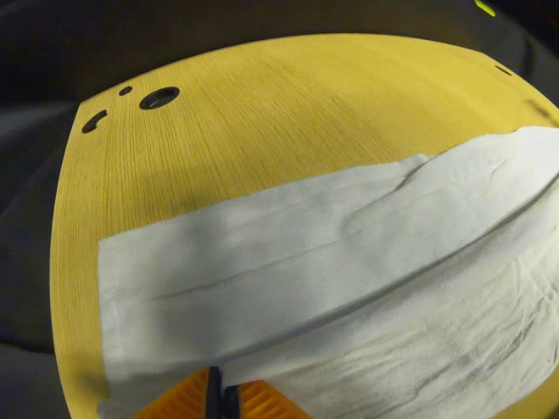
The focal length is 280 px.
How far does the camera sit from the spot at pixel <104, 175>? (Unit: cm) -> 21.8 centimetres, roughly.
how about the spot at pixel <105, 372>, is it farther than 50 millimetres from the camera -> yep
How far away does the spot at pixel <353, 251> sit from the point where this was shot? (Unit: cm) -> Somewhere near 15.0 centimetres.
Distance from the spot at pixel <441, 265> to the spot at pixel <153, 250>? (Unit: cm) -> ~18.3 centimetres
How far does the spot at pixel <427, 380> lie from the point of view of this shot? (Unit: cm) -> That's 10.0 centimetres.
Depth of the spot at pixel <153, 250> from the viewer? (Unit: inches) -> Maybe 6.4 inches.
